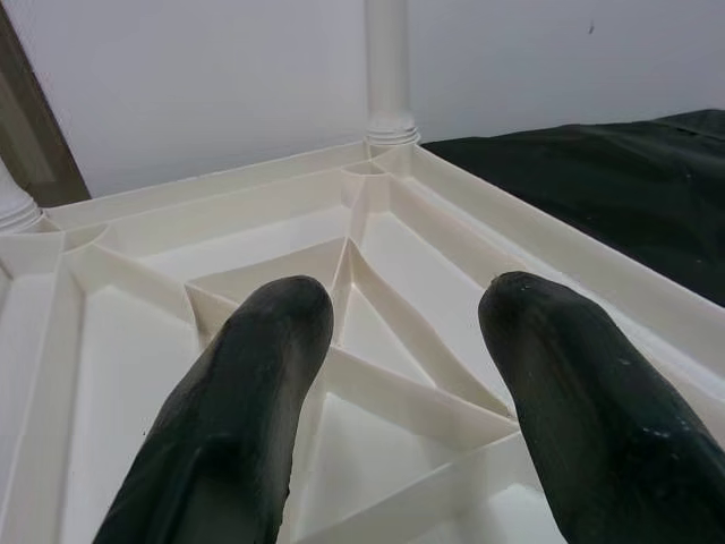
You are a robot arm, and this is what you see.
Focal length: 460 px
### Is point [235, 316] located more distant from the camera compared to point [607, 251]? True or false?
False.

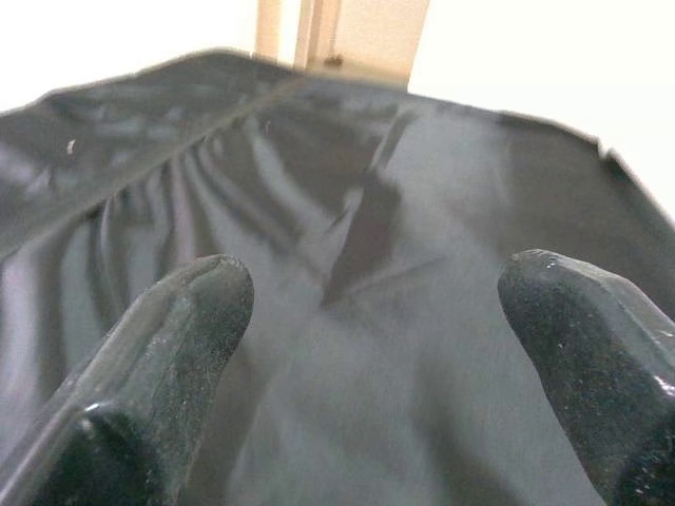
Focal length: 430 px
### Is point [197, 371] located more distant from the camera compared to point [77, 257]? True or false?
False.

